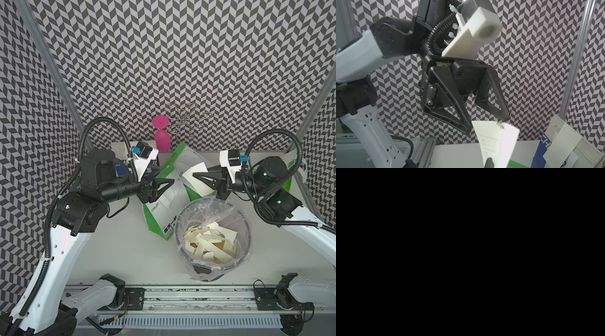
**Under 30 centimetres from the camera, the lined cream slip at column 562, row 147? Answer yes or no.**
no

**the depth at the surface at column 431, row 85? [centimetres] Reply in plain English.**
The camera is 17.4 centimetres from the surface at column 431, row 85.

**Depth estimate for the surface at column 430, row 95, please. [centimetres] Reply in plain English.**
Somewhere near 17.8 centimetres.

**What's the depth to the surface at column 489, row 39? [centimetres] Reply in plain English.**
That's 17.6 centimetres.

